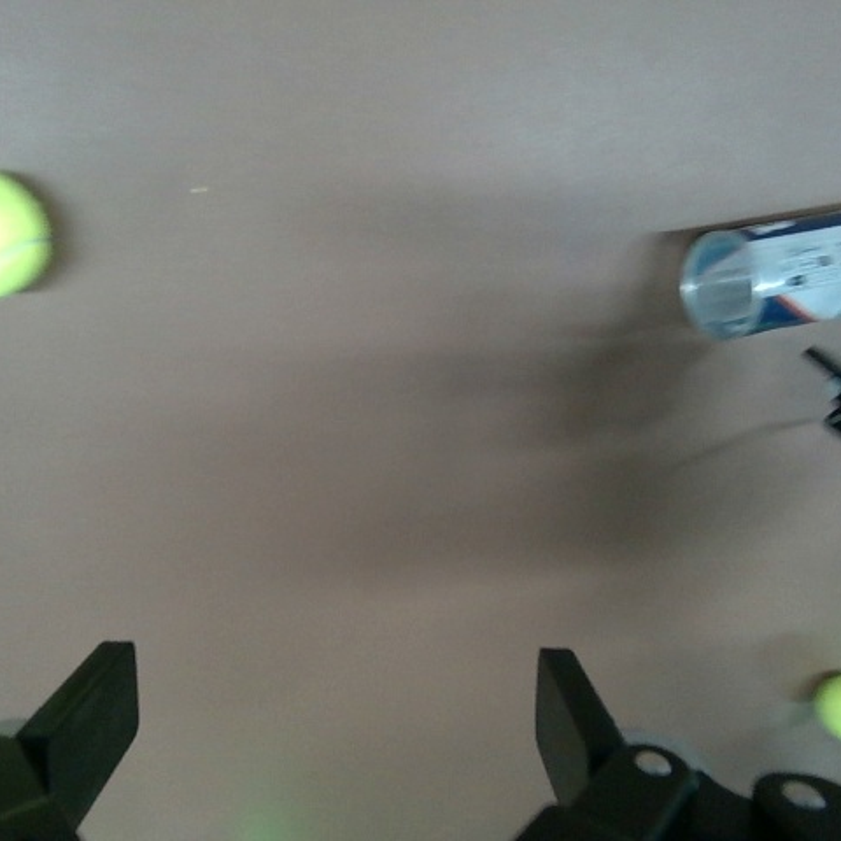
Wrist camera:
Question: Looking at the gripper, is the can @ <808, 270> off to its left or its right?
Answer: right

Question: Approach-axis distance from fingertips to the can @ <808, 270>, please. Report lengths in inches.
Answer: 11.0 inches

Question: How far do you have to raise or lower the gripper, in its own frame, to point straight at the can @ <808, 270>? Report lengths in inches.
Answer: up 5.5 inches

